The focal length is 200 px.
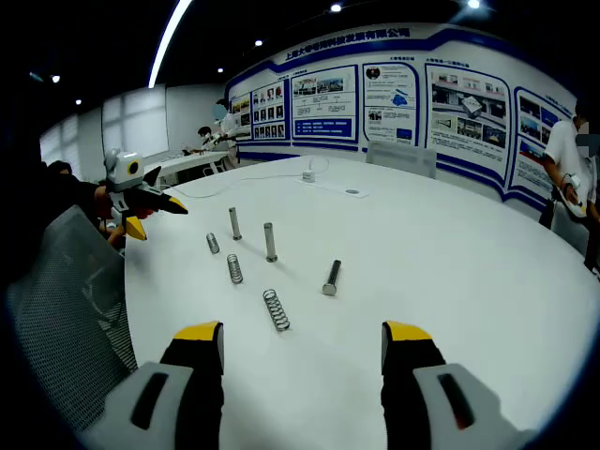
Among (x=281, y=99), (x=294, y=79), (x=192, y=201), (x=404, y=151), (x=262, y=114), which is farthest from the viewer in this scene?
(x=262, y=114)

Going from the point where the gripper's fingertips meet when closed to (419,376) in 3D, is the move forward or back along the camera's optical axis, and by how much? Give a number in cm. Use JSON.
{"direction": "back", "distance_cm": 7.8}

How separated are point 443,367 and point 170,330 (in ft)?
0.793

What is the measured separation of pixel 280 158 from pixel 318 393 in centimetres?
352.0

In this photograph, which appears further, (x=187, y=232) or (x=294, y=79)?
(x=294, y=79)

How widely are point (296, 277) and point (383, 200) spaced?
0.379 meters

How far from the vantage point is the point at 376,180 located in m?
0.708

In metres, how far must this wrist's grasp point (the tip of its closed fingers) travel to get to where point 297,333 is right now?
0.066

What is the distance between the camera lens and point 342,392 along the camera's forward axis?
0.121 metres

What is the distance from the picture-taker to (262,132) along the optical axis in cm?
336.0

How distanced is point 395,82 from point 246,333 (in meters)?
2.427

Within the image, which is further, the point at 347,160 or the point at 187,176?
the point at 187,176

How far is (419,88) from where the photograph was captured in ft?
4.491

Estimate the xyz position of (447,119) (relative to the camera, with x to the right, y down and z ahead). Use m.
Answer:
(1.424, -1.116, 1.326)

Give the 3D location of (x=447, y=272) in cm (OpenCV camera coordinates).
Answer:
(22.2, 6.1, 24.2)

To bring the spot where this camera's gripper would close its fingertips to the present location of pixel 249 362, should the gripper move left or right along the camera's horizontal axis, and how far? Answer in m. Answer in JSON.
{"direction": "left", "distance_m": 0.053}

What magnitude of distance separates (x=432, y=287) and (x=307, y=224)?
252mm

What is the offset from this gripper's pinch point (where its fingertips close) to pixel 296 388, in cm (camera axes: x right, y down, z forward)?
(-1.0, 6.8, 0.1)

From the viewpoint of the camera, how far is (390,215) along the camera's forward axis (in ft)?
1.394

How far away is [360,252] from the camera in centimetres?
29.9

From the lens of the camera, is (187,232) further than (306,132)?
No

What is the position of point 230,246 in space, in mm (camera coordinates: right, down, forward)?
(-125, 23, 321)

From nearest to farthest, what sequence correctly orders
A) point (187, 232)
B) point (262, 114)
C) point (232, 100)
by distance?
point (187, 232) < point (262, 114) < point (232, 100)

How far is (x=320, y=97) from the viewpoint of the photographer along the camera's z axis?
2259 mm

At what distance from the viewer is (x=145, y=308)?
0.185 metres

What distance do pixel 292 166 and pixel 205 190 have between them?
46.1 cm

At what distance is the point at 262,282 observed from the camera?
0.245 meters
